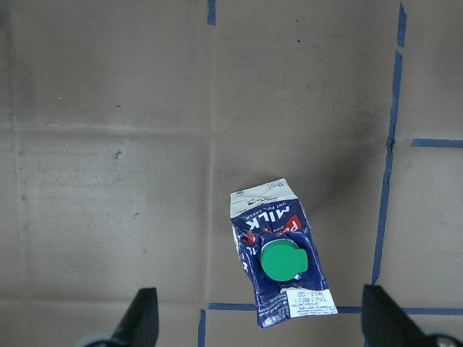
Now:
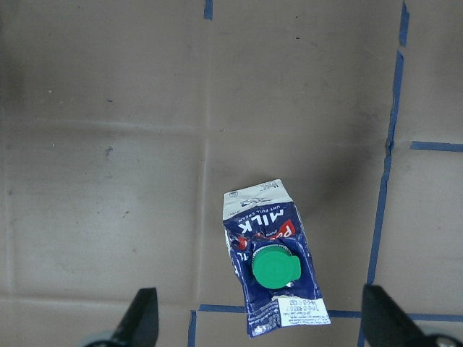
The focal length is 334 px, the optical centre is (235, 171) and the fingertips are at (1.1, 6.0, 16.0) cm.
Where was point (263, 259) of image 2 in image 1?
[271, 253]
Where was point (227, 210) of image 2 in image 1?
[234, 209]
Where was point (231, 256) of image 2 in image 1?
[241, 252]
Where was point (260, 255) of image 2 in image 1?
[268, 249]
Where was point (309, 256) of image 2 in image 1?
[316, 250]
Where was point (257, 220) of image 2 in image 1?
[264, 216]
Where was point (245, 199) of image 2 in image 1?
[251, 198]
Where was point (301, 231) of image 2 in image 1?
[307, 225]
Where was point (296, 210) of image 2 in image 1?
[301, 207]
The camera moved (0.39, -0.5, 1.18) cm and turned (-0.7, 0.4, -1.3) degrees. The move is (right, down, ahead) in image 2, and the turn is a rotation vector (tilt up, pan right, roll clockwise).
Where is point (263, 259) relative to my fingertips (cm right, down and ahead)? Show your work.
In image 1: (271, 253)
Lens distortion: small
Corrected for the turn = (271, 253) rotated by (0.7, -0.4, 1.3) degrees = (267, 249)
Shift in y = 249 - 259 = -10 px
Pixels from centre = 249 - 171 = 78 px
Depth = (focal length × move down - pixels from centre × move ahead) / shift = (334 × (-0.5) - 78 × 1.18) / (-10) = (-167 - 92.04) / (-10) = -259.04 / (-10) = 25.9 cm
Right of the camera = (x - centre x) × depth / focal length = (263 - 235) × 25.9 / 334 = 2.2 cm
Down from the camera = (y - centre y) × depth / focal length = (259 - 171) × 25.9 / 334 = 6.8 cm
Offset = (right, down, depth) - fingertips = (2.2, 6.8, 25.9) - (1.1, 6.0, 16.0) = (1.1, 0.8, 9.9) cm
Would closing now pinch that exact spot? no
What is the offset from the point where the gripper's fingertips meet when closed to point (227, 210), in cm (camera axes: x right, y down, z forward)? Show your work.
In image 1: (234, 209)
Lens distortion: small
Corrected for the turn = (234, 209) rotated by (0.7, -0.4, 1.3) degrees = (231, 205)
Shift in y = 205 - 210 = -5 px, too small to triangulate
Estimated depth ≈ 35.8 cm
Right of the camera = (x - centre x) × depth / focal length = (227 - 235) × 35.8 / 334 = -0.9 cm
Down from the camera = (y - centre y) × depth / focal length = (210 - 171) × 35.8 / 334 = 4.2 cm
Offset = (right, down, depth) - fingertips = (-0.9, 4.2, 35.8) - (1.1, 6.0, 16.0) = (-2.0, -1.8, 19.8) cm
Would closing now pinch that exact spot? no
